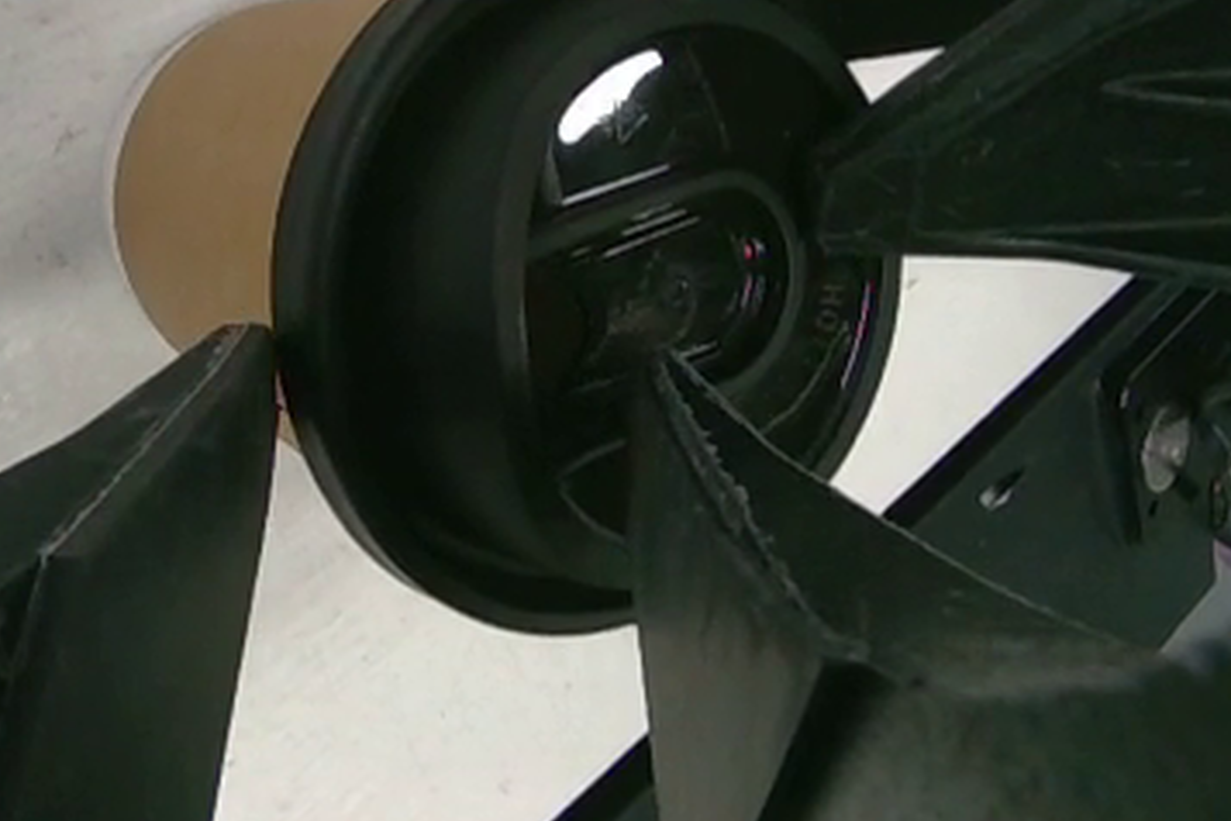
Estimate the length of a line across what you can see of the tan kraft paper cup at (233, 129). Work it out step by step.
Real size ≈ 5.6 cm
Edge pixels: (159, 328), (282, 2)
Size in the image = √((282 - 159)² + (328 - 2)²) = 348 px
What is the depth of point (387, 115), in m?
0.148
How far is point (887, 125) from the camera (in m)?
0.156
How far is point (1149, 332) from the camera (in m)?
0.447
